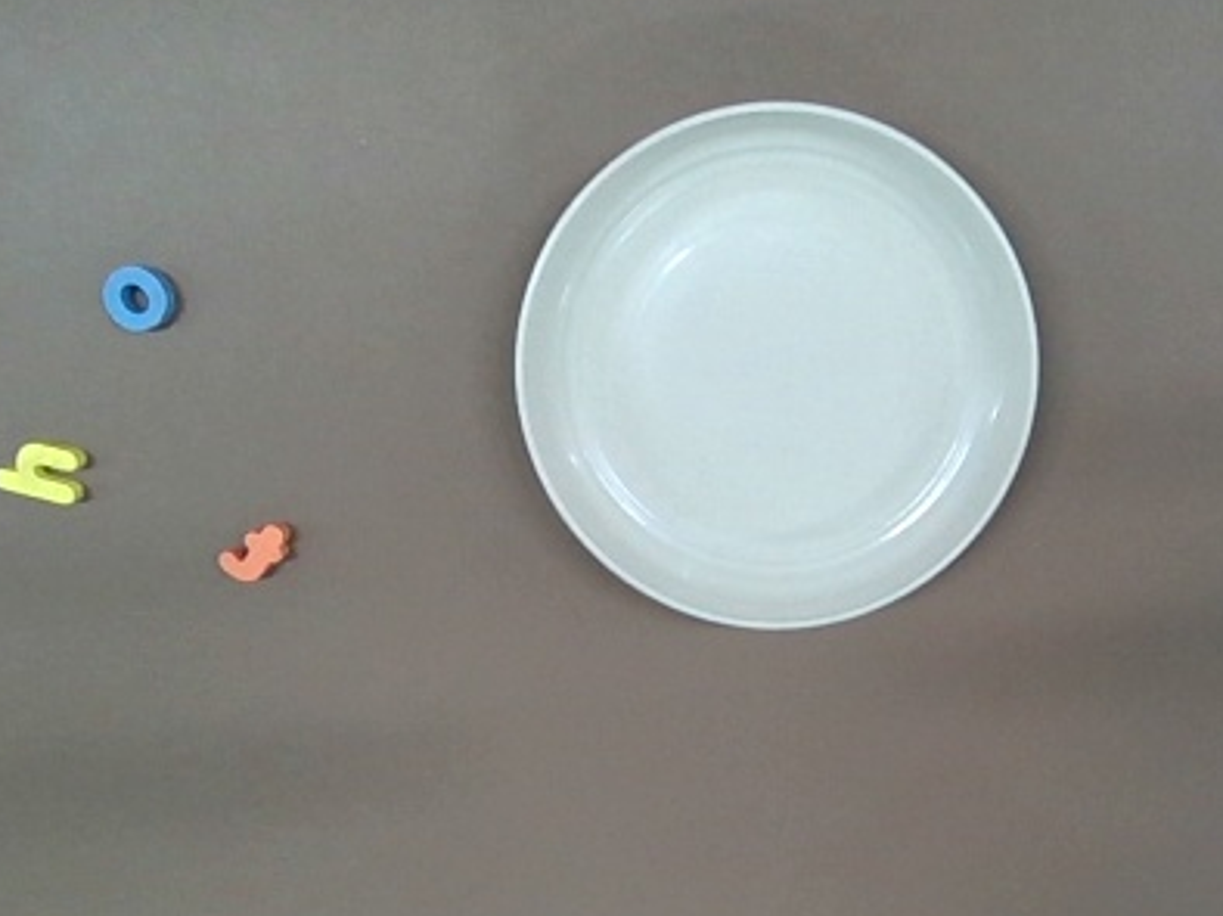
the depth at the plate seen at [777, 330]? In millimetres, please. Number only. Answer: 469
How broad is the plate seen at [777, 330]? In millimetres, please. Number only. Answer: 196
